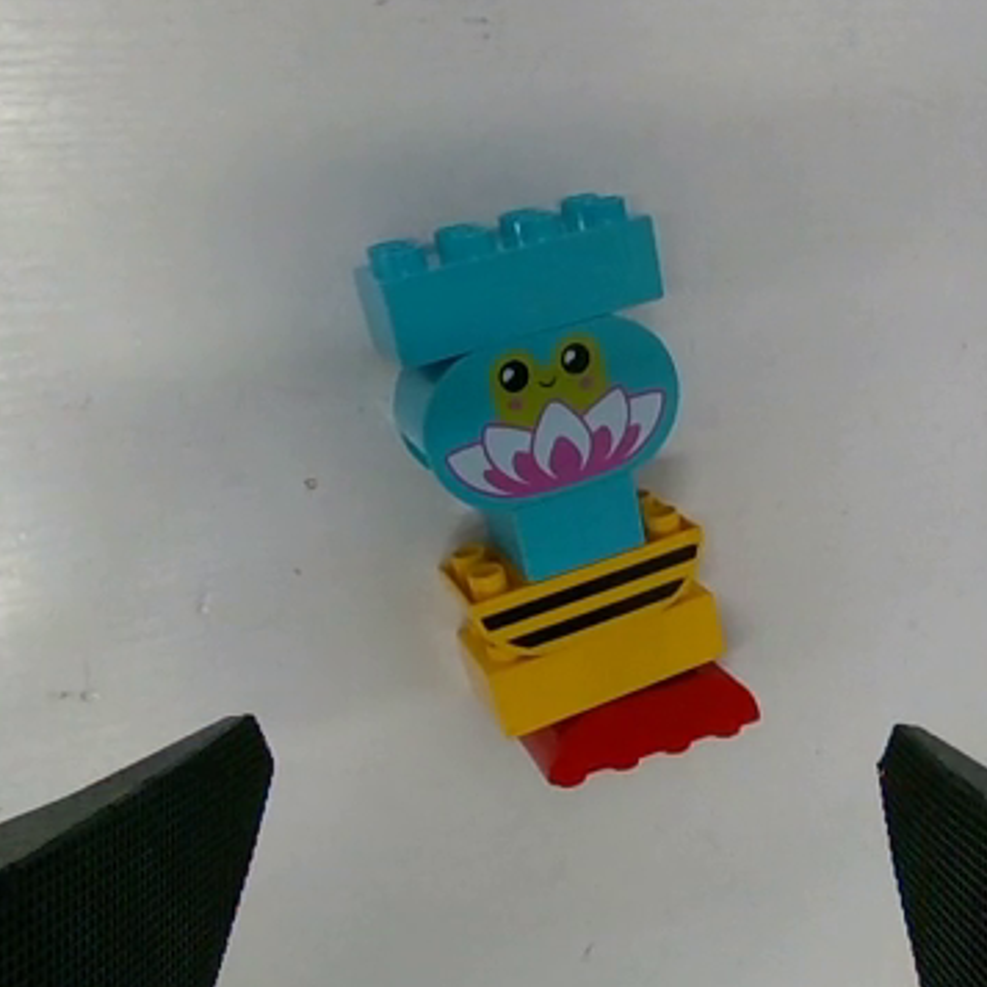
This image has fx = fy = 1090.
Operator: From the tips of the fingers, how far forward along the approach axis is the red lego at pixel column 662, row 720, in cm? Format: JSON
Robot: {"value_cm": 8}
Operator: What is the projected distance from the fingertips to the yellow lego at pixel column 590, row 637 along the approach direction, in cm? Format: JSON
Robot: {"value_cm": 9}
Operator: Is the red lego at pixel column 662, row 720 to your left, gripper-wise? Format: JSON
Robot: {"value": false}
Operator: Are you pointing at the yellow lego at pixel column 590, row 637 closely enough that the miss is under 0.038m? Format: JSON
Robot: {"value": false}
